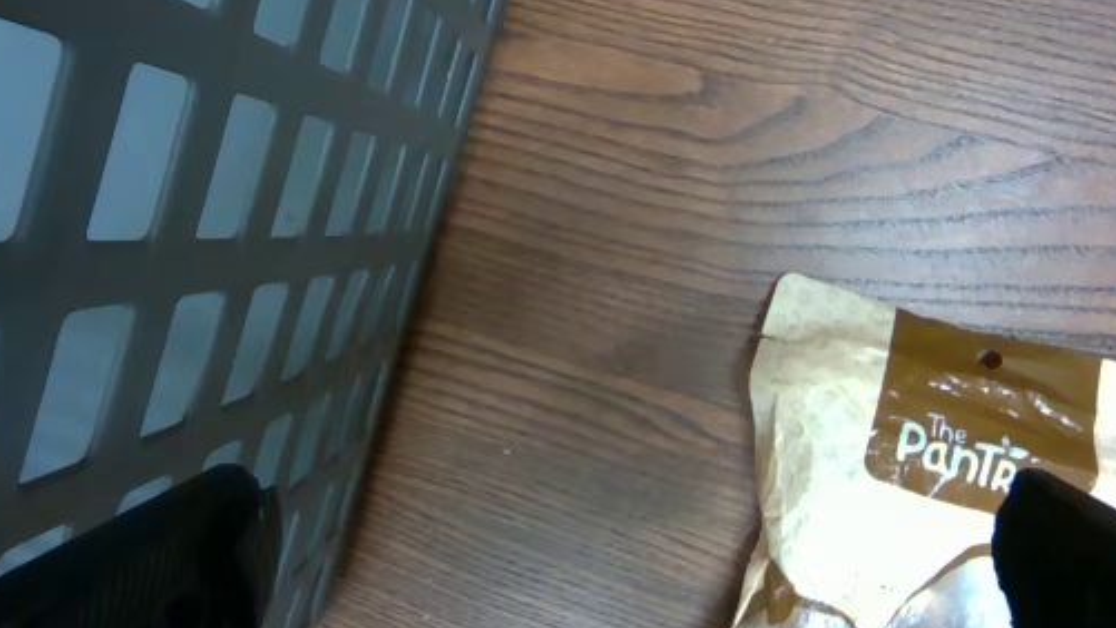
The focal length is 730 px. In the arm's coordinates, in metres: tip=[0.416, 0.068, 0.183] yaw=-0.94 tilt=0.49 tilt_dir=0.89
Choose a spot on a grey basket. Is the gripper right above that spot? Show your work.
Grey basket: at (197, 21)
Spot straight below the gripper: (678, 350)
Gap right in the picture ~ -0.065 m
Gap up in the picture ~ 0.070 m
Picture right, in the arm's axes = (cos(yaw), sin(yaw)) = (cos(-0.94), sin(-0.94)) = (0.590, -0.808)
Picture up, in the arm's axes = (-sin(yaw), cos(yaw)) = (0.808, 0.590)
Move = gap right * picture right + gap up * picture up = -0.065 * (0.590, -0.808) + 0.070 * (0.808, 0.590) = (0.018, 0.094) m
Goal = tip + move = (0.416, 0.068) + (0.018, 0.094) = (0.434, 0.162) m
Length of the move = sqrt(0.018**2 + 0.094**2) = 0.096 m
Lined up (within 0.02 m)? 0.096 >= 0.02, so no
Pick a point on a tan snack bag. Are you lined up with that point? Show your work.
Tan snack bag: at (909, 406)
Spot straight below the gripper: (678, 350)
Gap right in the picture ~ 0.079 m
Gap up in the picture ~ -0.014 m
Picture right, in the arm's axes = (cos(yaw), sin(yaw)) = (cos(-0.94), sin(-0.94)) = (0.590, -0.808)
Picture up, in the arm's axes = (-sin(yaw), cos(yaw)) = (0.808, 0.590)
Move = gap right * picture right + gap up * picture up = 0.079 * (0.590, -0.808) + (-0.014) * (0.808, 0.590) = (0.035, -0.072) m
Goal = tip + move = (0.416, 0.068) + (0.035, -0.072) = (0.451, -0.004) m
Length of the move = sqrt(0.035**2 + (-0.072)**2) = 0.080 m
Lined up (within 0.02 m)? 0.080 >= 0.02, so no
